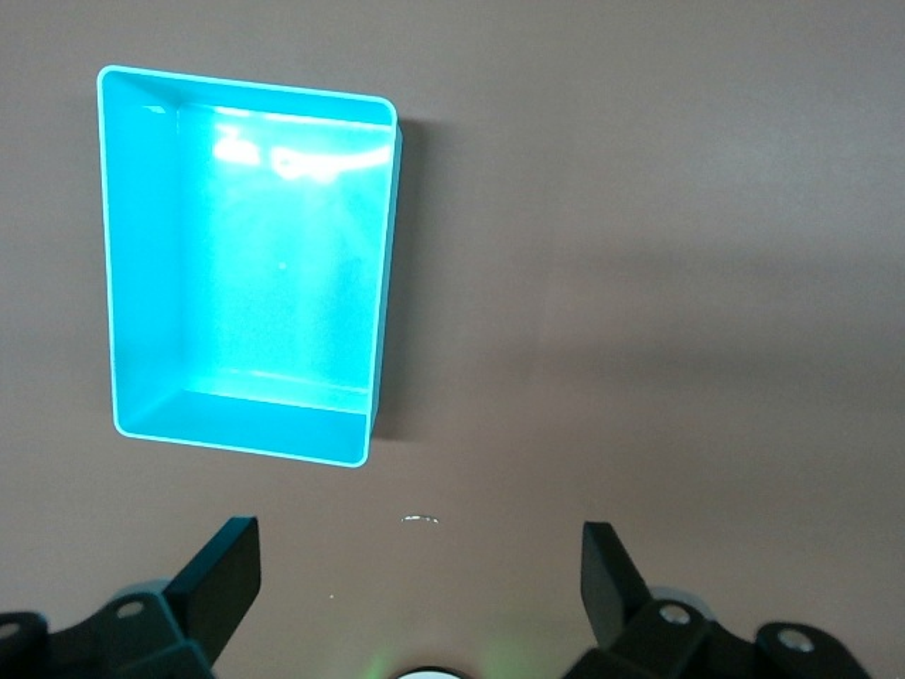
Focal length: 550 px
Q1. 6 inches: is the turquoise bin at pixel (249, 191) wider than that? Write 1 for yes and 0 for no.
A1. 1

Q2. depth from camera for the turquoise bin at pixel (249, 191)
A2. 54.4 centimeters.

